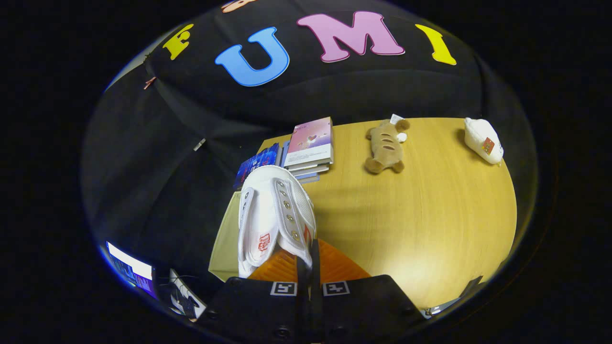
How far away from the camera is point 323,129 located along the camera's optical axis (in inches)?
22.00

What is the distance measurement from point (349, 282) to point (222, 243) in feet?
1.325

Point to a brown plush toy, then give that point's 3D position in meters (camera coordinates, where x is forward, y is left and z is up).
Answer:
[386,145], at (0.427, -0.229, 0.112)

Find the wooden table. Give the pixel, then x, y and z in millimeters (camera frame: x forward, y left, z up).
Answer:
(430,215), at (308, -308, -110)

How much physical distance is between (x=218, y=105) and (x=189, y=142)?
39.2cm

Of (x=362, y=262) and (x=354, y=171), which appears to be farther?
(x=354, y=171)

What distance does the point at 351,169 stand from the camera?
0.511 meters

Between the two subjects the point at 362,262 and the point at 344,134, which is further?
the point at 344,134

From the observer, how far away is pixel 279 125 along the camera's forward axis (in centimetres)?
84.5

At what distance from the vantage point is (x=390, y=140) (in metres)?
0.435

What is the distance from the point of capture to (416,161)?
419mm

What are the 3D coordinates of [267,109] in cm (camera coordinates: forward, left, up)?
(74.2, 23.1, 41.9)

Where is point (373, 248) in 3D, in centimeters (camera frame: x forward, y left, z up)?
(32.8, -15.4, -19.9)

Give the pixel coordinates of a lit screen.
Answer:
[131,272]

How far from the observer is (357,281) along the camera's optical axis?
0.210ft

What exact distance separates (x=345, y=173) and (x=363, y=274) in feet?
1.480

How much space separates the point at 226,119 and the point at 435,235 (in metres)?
1.181

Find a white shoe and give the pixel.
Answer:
(275, 215)

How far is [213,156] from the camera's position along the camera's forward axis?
3.332 ft

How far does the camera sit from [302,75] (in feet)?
1.759

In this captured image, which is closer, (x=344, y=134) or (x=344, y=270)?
(x=344, y=270)
